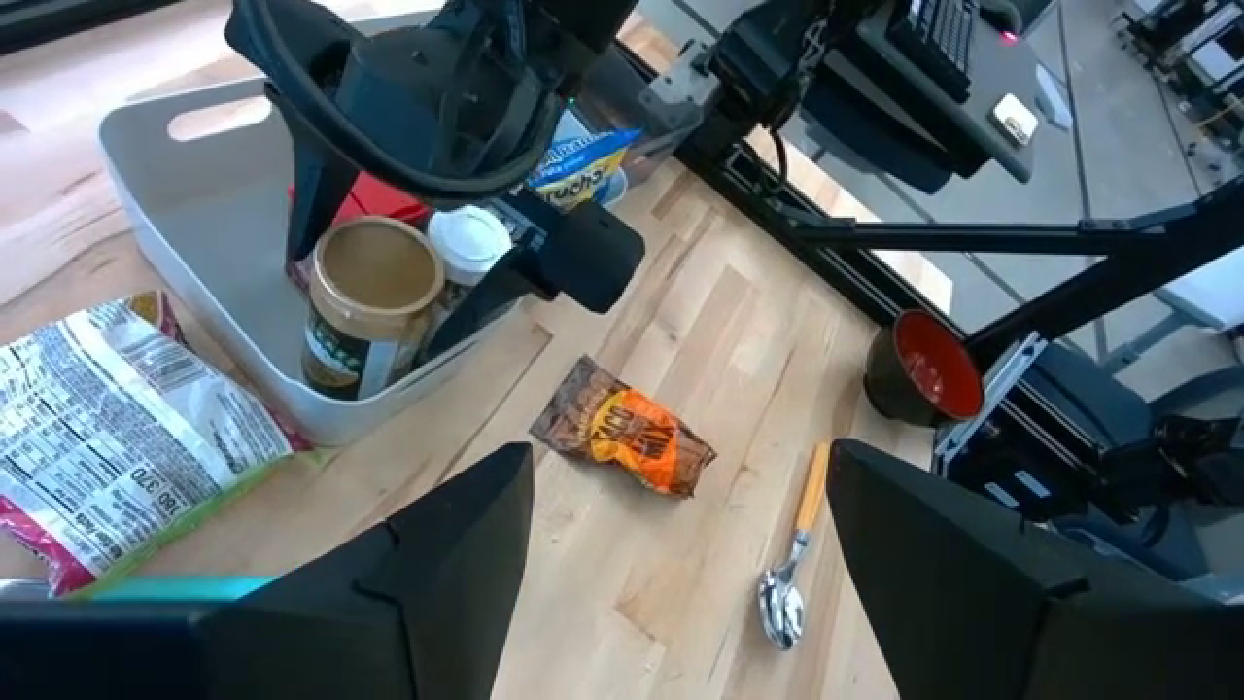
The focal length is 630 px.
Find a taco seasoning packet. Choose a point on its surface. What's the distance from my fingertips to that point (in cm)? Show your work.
Where the fingertips would meet: pixel (686, 466), depth ~ 11.0 cm
Taco seasoning packet: pixel (603, 424), depth ~ 44.2 cm
Forward = object depth - fingertip depth = 44.2 - 11.0 = 33.2 cm
Right of the fingertips ~ -2.7 cm
Down from the fingertips ~ 2.9 cm
Total distance = sqrt(forward**2 + right**2 + down**2) = sqrt(33.2**2 + (-2.7)**2 + 2.9**2) = 33.4 cm
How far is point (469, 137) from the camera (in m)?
0.21
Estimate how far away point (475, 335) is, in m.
0.33
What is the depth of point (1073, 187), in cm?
343.2
